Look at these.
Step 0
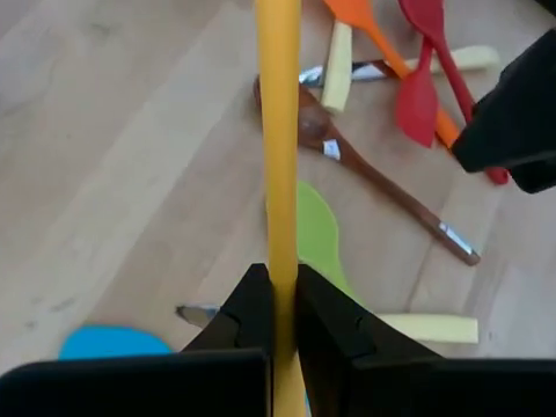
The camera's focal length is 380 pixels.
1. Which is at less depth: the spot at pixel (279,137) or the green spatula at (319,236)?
The spot at pixel (279,137)
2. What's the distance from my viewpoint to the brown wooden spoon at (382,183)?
Approximately 292 mm
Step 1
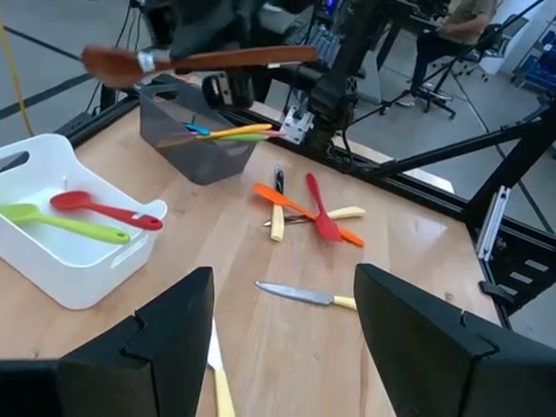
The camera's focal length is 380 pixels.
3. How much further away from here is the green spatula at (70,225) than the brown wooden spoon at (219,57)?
Approximately 79 mm
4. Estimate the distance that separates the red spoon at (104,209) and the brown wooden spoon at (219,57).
Approximately 224 mm
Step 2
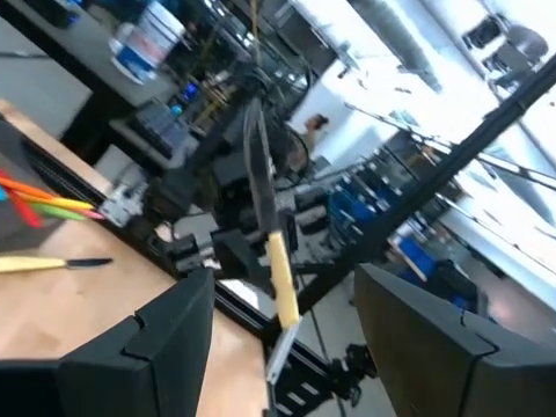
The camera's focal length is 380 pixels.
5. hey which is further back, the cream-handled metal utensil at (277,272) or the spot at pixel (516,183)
The spot at pixel (516,183)
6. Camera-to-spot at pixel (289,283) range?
Approximately 335 mm
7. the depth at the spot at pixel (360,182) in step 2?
Approximately 5513 mm
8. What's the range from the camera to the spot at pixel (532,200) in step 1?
Approximately 3279 mm
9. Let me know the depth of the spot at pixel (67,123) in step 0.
Approximately 225 mm
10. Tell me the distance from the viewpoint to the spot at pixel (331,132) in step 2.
Approximately 5434 mm
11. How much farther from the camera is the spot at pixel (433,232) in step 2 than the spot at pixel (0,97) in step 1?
3517 mm
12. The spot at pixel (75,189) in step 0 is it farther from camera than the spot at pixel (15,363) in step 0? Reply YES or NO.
YES
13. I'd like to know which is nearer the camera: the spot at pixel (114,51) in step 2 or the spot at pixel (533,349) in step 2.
The spot at pixel (533,349) in step 2
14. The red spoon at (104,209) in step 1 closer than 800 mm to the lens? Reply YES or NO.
YES
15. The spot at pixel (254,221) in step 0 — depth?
Approximately 254 mm
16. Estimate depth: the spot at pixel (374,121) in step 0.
Approximately 309 mm
